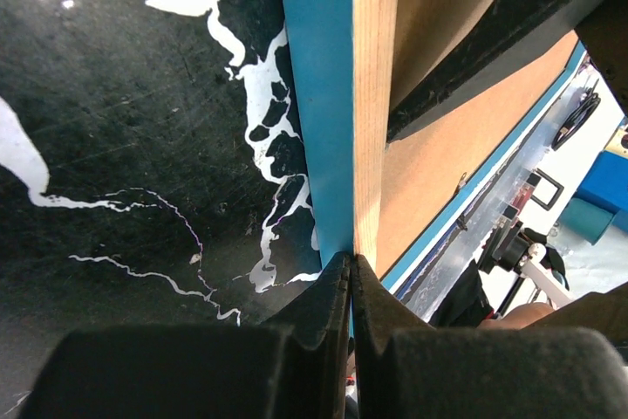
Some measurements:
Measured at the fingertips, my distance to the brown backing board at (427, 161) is 0.074 m.
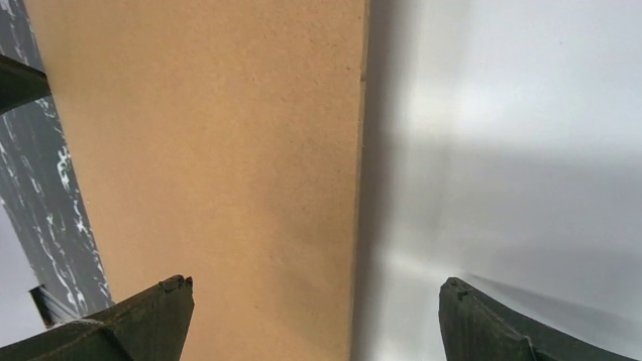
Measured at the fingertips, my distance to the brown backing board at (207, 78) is 0.111 m.
